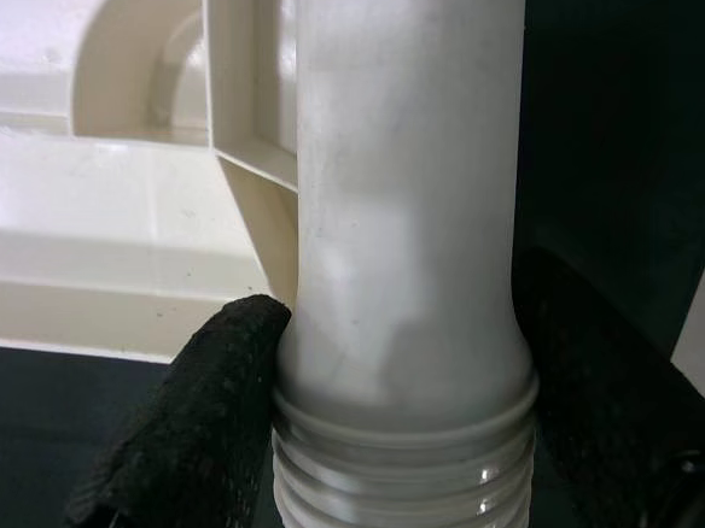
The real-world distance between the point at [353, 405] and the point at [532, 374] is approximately 3.0 centimetres.
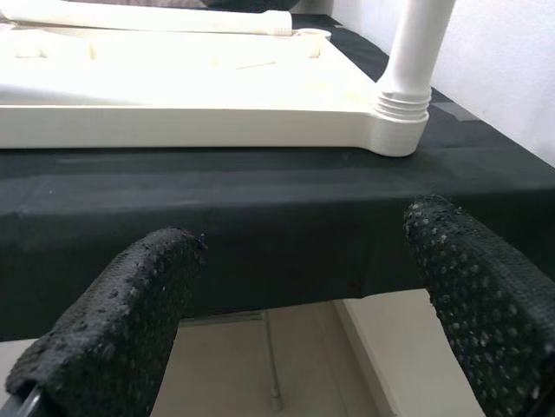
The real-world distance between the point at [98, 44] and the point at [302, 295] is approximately 43.2 centimetres.
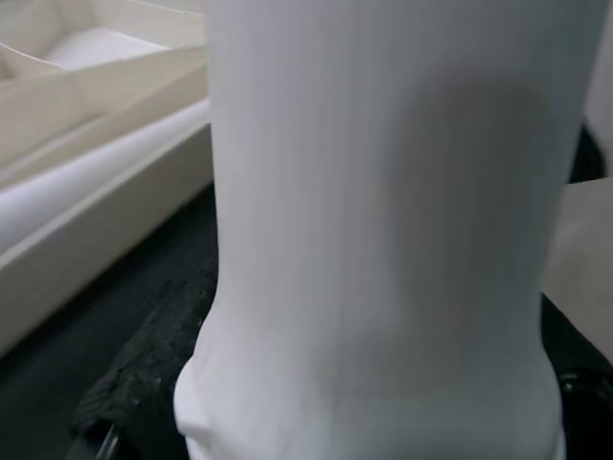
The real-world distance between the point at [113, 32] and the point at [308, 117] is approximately 37.0 centimetres.
